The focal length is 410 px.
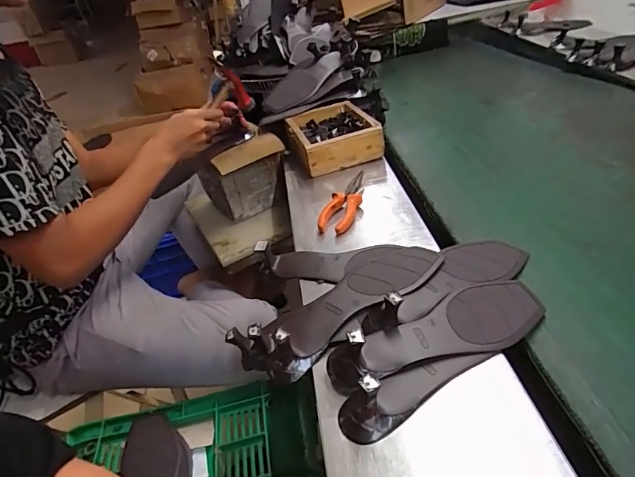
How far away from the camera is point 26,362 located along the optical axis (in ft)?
2.188

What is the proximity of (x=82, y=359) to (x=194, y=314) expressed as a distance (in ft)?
0.625

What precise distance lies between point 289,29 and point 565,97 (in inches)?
28.32

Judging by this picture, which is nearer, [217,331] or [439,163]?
[217,331]

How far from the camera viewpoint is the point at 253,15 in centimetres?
122.8

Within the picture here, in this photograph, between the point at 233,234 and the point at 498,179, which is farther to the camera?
the point at 233,234

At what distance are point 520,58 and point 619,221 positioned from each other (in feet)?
2.774

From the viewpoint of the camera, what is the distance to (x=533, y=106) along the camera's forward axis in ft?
3.107

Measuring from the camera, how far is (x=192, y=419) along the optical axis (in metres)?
0.672

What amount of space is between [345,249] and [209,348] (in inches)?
10.94

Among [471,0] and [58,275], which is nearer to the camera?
[58,275]

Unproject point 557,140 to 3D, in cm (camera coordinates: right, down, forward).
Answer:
(45.9, -18.7, 79.1)

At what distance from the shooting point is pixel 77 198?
2.378 ft

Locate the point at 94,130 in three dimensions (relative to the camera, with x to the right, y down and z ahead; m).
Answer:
(-0.887, -0.429, 1.641)

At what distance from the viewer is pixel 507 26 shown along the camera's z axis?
54.45 inches

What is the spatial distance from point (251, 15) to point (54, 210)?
0.917 meters

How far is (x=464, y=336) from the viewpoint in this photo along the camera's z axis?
1.426ft

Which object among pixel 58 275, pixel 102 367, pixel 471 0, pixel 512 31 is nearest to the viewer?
pixel 58 275

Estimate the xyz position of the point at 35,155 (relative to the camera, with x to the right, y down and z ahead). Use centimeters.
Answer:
(-40.3, -11.9, 59.1)

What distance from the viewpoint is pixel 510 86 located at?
107.2 cm

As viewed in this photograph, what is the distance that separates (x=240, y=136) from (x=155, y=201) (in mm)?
261

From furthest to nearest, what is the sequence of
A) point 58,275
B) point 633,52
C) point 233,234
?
point 633,52, point 233,234, point 58,275

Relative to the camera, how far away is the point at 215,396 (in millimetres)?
684
